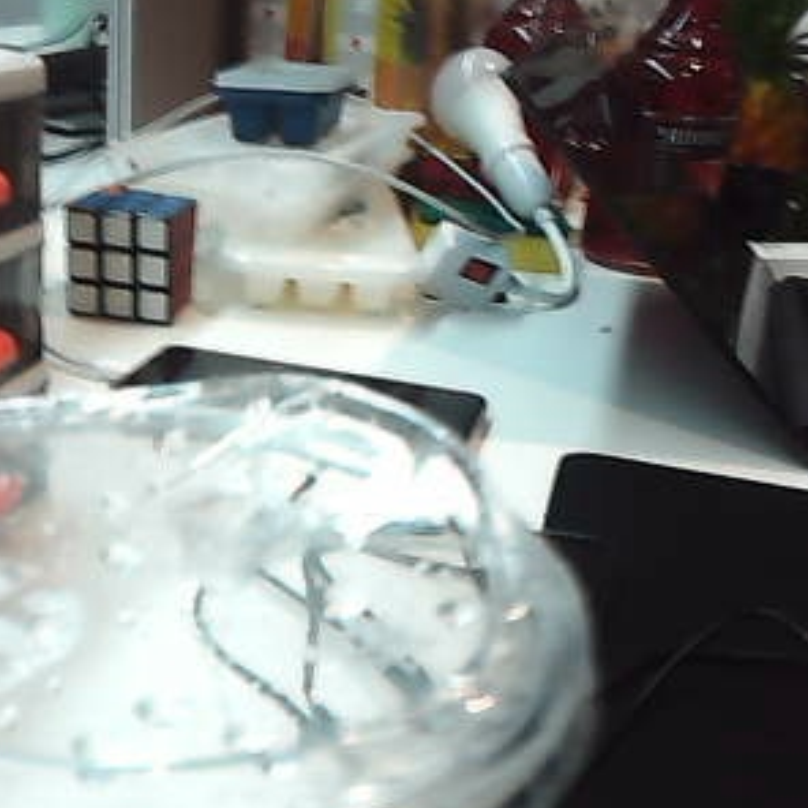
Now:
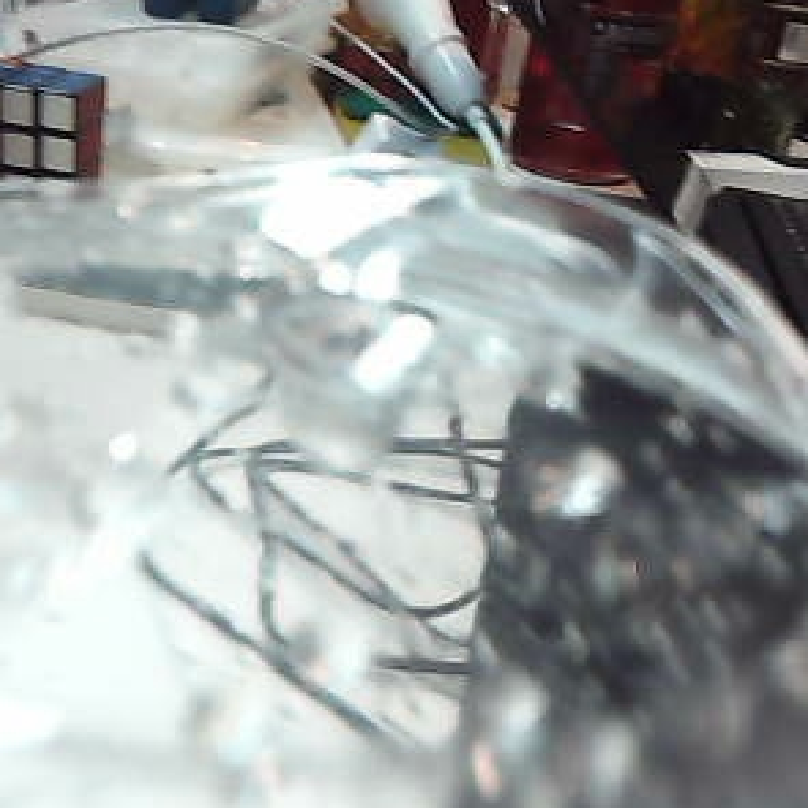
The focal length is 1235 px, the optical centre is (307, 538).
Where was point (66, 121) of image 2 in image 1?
[160, 242]
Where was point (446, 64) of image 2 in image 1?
[515, 169]
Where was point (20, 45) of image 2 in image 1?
[123, 171]
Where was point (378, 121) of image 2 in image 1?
[445, 229]
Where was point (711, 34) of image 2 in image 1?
[776, 130]
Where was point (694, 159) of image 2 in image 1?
[757, 251]
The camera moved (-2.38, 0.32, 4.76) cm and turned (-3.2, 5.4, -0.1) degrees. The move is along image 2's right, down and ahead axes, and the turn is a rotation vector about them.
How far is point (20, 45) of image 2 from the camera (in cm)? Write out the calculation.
Same point in image 1: (123, 171)
Lens distortion: small
Corrected for the turn = (123, 171) rotated by (3.2, -5.4, 0.1) degrees = (-2, 86)
Shift in y = 86 − 45 = 41 px
Pixels from centre = 86 − 538 = -452 px
Depth = (focal length × move down − pixels from centre × move ahead) / shift = (1235 × 0.32 − (-452) × 4.76) / 41 = (395.2 − (-2151.52)) / 41 = 2546.72 / 41 = 62.1 cm
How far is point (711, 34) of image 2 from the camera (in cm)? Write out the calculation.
Same point in image 1: (776, 130)
Lens distortion: small
Corrected for the turn = (776, 130) rotated by (3.2, -5.4, 0.1) degrees = (656, 67)
Shift in x = 656 − 711 = -55 px
Pixels from centre = 656 − 307 = 349 px
Depth = (focal length × move right − pixels from centre × move ahead) / shift = (1235 × (-2.38) − 349 × 4.76) / (-55) = (-2939.3 − 1661.24) / (-55) = -4600.54 / (-55) = 83.6 cm
